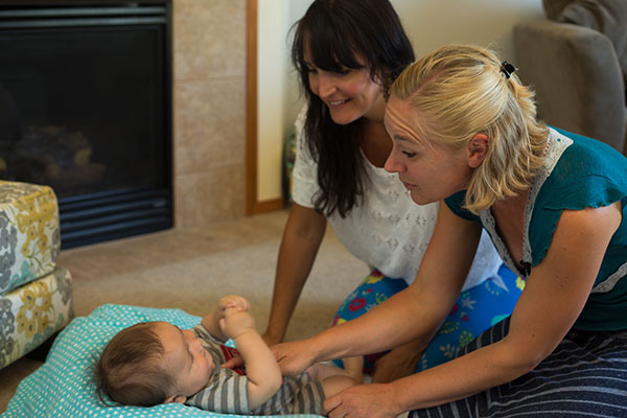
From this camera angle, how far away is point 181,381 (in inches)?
52.1

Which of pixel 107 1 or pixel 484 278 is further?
pixel 107 1

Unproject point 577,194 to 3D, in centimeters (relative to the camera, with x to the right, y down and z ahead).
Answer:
(39, -2, 111)

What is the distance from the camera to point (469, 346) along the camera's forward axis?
145cm

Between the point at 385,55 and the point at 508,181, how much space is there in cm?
50

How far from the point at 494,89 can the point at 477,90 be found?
3cm

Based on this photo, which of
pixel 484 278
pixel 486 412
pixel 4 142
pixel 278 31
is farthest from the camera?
pixel 278 31

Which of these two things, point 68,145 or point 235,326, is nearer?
point 235,326

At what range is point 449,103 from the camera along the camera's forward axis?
1.11 metres

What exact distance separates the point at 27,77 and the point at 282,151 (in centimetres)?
108

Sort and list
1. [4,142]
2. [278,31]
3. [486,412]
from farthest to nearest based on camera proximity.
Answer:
[278,31]
[4,142]
[486,412]

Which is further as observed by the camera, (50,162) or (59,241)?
(50,162)

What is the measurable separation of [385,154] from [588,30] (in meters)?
1.56

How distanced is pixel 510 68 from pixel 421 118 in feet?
0.54

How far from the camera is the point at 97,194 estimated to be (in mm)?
2861

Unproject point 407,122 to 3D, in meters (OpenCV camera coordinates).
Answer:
(0.14, -0.13, 1.15)

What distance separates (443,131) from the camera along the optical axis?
3.68 ft

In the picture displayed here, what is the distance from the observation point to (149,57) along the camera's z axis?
283 cm

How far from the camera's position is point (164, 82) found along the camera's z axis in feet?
9.37

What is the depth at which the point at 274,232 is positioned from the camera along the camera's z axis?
9.83ft

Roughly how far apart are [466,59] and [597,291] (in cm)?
45

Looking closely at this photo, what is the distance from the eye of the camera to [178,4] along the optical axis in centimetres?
277

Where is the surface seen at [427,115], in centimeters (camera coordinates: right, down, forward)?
(17, -14, 113)
